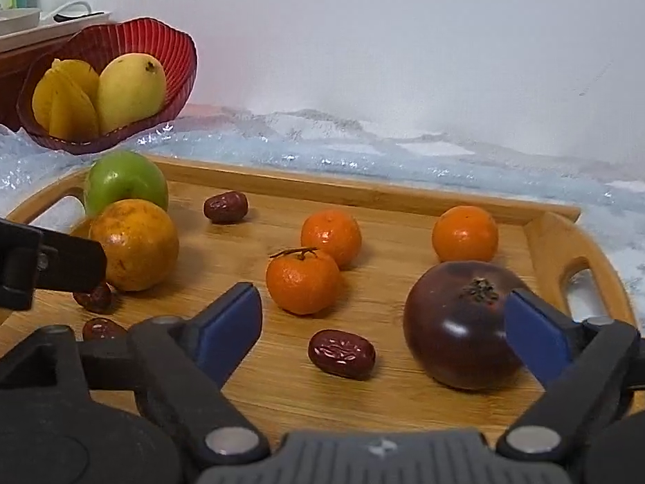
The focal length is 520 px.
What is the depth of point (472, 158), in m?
0.572
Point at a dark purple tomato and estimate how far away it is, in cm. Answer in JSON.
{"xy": [454, 331], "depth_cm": 21.3}
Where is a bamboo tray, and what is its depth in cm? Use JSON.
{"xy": [277, 387], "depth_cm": 21.8}
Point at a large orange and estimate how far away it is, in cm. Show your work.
Location: (466, 234)
Opposite edges: (432, 233), (497, 233)
Apparent size = 497 - 432 = 65 px
Actual size ≈ 4.0 cm
Depth = focal length · actual size / apparent size = 520 · 4.0 / 65 = 32.0 cm
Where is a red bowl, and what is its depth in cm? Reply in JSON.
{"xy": [100, 43], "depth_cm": 57.8}
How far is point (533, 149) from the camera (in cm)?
67.8
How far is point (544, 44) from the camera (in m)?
0.628
